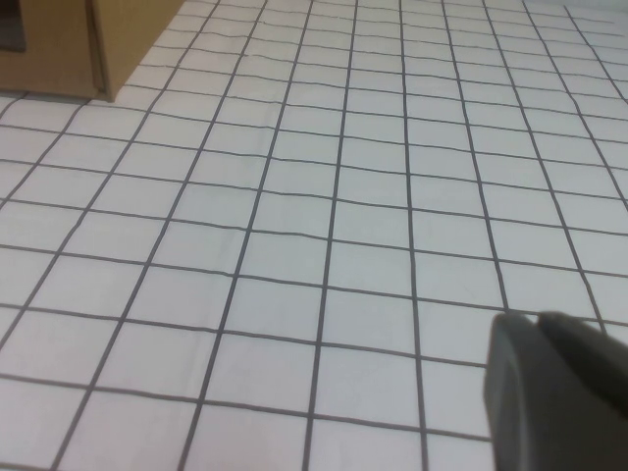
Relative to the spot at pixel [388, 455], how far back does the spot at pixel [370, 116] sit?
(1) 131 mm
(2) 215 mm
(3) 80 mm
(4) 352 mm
2
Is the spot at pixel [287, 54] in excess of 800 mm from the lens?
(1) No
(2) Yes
1
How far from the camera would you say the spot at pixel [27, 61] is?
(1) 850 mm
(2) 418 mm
2
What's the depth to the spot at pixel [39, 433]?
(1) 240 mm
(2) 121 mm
1
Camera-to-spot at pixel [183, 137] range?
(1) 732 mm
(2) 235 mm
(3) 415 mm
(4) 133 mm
3
